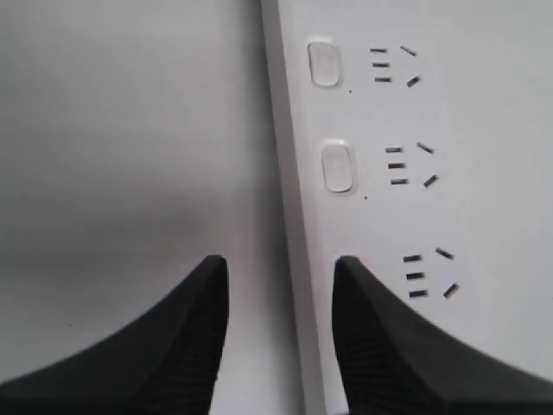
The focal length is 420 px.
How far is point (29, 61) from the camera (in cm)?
16.6
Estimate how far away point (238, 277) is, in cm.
17.0
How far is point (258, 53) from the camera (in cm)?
19.4
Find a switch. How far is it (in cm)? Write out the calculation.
Position in the image: (336, 167)
Edge pixels: (335, 145), (339, 192)
Span in pixels = sqrt((339 - 335)**2 + (192 - 145)**2) = 47 px
Physical span ~ 1.8 cm
Distance = focal length * physical span / span in pixels = 420 * 1.8 / 47 = 16.1 cm
